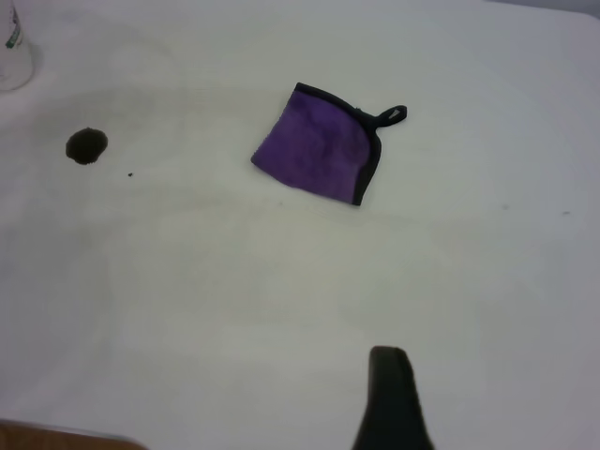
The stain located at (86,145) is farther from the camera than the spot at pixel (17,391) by 12.6cm.
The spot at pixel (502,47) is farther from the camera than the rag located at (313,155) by 9.6cm.
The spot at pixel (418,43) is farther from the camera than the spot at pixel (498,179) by 9.6cm.
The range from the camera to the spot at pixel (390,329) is 49.7cm.
